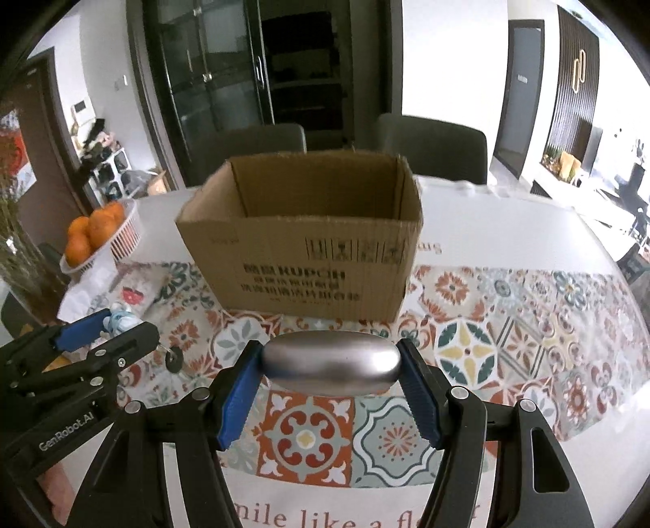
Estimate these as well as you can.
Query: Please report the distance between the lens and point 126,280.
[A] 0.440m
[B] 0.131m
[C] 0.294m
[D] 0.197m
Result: C
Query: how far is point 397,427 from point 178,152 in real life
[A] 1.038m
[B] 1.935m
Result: B
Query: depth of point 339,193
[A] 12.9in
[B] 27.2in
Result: A
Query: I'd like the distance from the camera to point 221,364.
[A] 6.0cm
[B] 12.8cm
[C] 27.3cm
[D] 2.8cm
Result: C
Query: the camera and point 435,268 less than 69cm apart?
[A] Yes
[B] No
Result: A
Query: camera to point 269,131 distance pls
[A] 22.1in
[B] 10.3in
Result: A
